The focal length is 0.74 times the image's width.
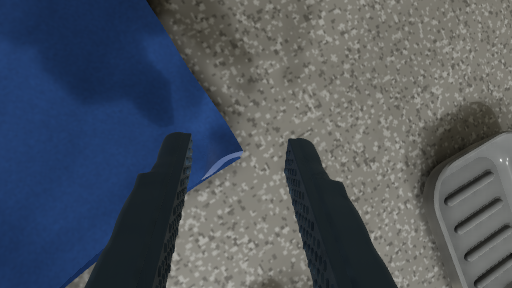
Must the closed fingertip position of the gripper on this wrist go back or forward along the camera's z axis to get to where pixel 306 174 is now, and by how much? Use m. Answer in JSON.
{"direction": "back", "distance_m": 0.032}

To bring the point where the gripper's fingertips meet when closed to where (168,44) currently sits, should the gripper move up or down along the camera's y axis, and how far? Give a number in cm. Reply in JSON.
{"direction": "up", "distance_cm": 5.2}

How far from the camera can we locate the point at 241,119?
21.0cm

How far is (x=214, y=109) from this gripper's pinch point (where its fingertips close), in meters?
0.04

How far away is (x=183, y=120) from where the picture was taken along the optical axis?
18.9cm

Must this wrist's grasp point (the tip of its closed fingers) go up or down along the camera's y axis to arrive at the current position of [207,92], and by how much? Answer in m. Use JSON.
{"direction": "up", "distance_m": 0.031}

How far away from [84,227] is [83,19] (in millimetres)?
96

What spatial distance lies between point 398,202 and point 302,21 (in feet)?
0.42

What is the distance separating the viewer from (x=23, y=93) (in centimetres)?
16.8

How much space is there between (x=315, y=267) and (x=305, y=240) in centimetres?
1.5

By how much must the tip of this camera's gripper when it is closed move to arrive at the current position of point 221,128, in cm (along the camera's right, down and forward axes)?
(-1.0, -1.2, 2.5)

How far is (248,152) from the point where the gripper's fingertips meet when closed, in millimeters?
43

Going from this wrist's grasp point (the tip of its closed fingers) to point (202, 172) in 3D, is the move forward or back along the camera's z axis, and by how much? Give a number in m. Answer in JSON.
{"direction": "forward", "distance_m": 0.022}

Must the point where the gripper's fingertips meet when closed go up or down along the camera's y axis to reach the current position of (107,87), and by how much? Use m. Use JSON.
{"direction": "up", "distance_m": 0.030}

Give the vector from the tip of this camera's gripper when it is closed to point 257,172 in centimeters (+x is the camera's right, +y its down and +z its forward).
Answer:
(0.8, 1.2, 4.5)

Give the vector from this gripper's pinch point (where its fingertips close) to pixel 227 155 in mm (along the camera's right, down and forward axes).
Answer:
(-6, 2, 17)

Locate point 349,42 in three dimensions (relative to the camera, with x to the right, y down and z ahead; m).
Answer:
(0.057, -0.062, 0.232)

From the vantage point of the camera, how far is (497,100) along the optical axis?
27.2cm

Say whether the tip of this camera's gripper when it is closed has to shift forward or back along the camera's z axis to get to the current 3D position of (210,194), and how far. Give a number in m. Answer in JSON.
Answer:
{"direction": "forward", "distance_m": 0.036}

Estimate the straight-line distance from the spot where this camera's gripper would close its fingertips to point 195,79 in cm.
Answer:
4.9
